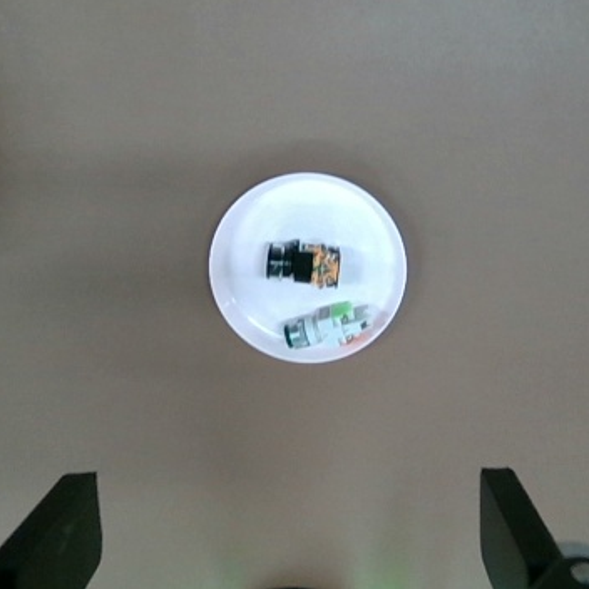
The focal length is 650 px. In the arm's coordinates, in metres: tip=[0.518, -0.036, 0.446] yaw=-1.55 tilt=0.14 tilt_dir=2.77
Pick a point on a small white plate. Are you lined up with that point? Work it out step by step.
Small white plate: pixel (318, 209)
Where the gripper would land: (340, 194)
Error right in the picture ≈ -0.020 m
Error up in the picture ≈ -0.015 m
Picture right, in the arm's axes = (cos(yaw), sin(yaw)) = (cos(-1.55), sin(-1.55)) = (0.021, -1.000)
Picture up, in the arm's axes = (-sin(yaw), cos(yaw)) = (1.000, 0.021)
Move = error right × picture right + error up × picture up = -0.020 × (0.021, -1.000) + (-0.015) × (1.000, 0.021) = (-0.015, 0.020) m
New position = tip + move = (0.518, -0.036) + (-0.015, 0.020) = (0.503, -0.016) m
Distance to move = √((-0.015)² + 0.020²) = 0.025 m
Lined up (within 0.02 m)? 0.025 ≥ 0.02, so no
